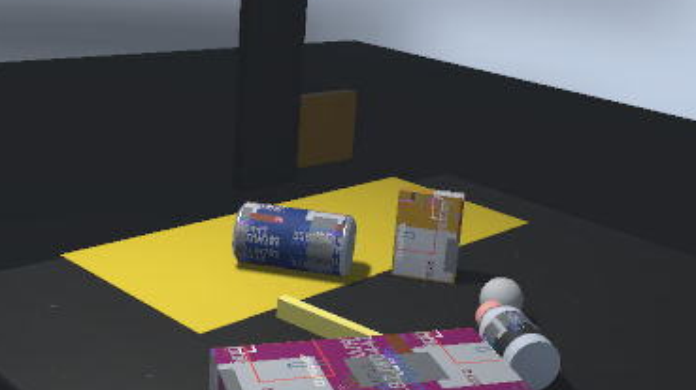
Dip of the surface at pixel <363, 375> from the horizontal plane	0 deg
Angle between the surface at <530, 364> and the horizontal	90 deg
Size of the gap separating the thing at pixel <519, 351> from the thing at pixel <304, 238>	16.4 cm
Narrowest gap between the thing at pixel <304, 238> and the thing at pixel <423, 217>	4.4 cm
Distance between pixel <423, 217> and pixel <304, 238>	12.9 cm
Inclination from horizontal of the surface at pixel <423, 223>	90 deg
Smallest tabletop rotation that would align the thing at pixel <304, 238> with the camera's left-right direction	11 deg
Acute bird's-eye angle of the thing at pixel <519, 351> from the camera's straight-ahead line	15 deg
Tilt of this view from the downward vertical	72 deg
